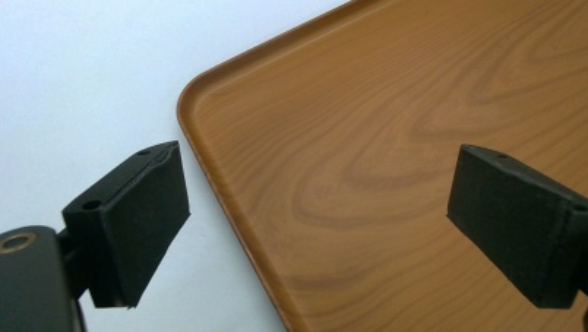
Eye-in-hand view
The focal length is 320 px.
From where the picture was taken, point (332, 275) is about 6.8 inches away.
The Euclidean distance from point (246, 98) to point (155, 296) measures 5.6 inches.
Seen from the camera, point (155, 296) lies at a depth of 7.0 inches.
